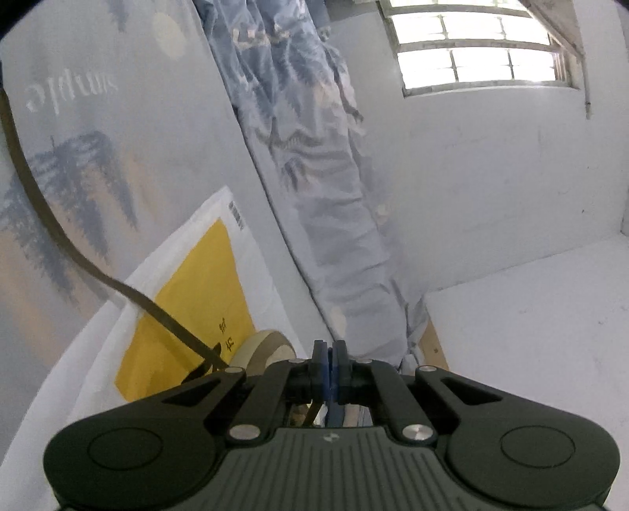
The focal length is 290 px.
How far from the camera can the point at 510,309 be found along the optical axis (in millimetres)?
1479

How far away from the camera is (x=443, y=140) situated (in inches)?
49.74

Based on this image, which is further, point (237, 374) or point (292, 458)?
point (237, 374)

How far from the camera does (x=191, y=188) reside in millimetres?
274

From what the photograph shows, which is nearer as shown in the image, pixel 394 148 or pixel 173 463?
pixel 173 463

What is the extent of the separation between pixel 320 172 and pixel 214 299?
0.630 meters

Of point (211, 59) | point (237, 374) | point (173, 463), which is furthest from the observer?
point (211, 59)

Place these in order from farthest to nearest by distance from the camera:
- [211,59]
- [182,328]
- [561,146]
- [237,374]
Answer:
1. [561,146]
2. [211,59]
3. [182,328]
4. [237,374]

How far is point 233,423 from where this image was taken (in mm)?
63

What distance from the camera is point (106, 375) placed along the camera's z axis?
0.346 feet

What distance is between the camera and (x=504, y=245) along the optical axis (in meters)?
1.611

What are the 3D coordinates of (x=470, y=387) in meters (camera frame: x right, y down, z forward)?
(0.043, 0.035, 0.079)

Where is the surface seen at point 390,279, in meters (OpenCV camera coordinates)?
(0.241, 0.015, 1.176)

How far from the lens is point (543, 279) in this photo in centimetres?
154.4

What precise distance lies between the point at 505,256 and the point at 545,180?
568 mm

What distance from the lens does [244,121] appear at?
46.1 centimetres

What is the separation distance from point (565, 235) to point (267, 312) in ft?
6.988

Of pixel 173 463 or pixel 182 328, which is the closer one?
pixel 173 463

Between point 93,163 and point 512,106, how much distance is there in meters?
1.690

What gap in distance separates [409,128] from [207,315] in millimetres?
1321

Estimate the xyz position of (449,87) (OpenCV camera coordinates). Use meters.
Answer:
(0.585, -0.923, 1.137)

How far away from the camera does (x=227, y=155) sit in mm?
386

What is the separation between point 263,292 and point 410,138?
47.61 inches
